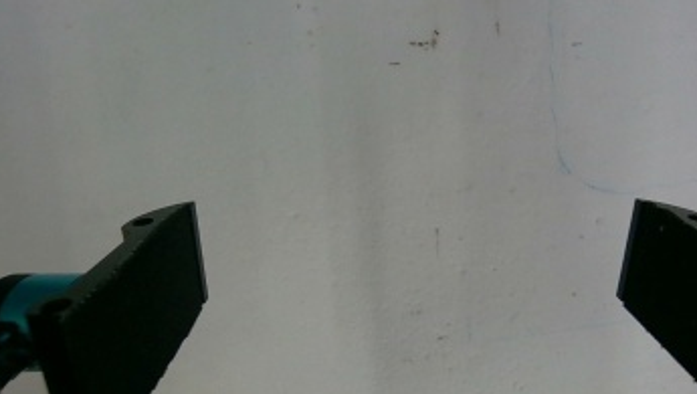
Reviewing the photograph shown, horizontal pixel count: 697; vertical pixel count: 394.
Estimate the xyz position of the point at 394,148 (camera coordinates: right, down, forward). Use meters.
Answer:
(0.023, -0.024, 0.213)

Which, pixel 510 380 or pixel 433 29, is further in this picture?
pixel 510 380

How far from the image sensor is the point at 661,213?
84mm

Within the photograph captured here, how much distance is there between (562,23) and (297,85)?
0.424 feet

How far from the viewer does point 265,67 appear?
0.674 feet

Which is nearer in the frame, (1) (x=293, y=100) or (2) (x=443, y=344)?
(1) (x=293, y=100)

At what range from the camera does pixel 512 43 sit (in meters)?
0.20

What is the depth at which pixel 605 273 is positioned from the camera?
22.6 cm

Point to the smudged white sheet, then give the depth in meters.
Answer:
(390,199), 0.217 meters

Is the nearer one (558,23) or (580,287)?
(558,23)

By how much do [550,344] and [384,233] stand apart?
0.361 ft

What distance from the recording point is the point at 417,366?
23.4cm

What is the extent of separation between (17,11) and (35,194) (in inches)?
3.31

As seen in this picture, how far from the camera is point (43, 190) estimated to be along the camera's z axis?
21.4 cm

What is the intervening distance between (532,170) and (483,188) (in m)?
0.03

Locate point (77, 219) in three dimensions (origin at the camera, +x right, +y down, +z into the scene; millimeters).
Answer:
(-131, 11, 216)

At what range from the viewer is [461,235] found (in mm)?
221

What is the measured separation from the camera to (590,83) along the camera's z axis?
8.21 inches
